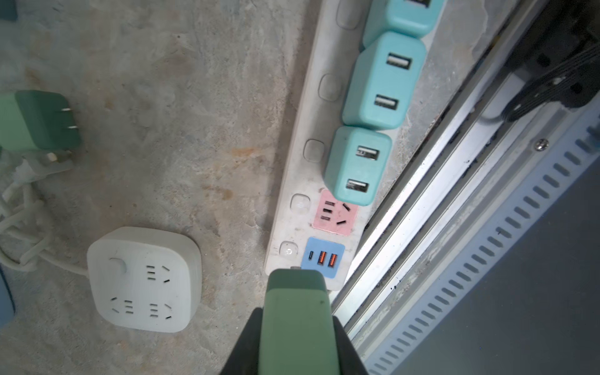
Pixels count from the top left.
I'd like the distance from the camera to the white power strip near (312, 107). approximately 15.3 cm
Tell me the distance between the camera and the white socket cube near (144, 279). approximately 19.9 cm
Estimate the camera's range to point (406, 65). approximately 10.7 cm
Quick one: point (197, 362) nearer the lens than the pink socket near (336, 212)? (Y/N) N
Now find how far the white power strip near (312, 107) is from the white socket cube near (144, 279). approximately 20.9 cm
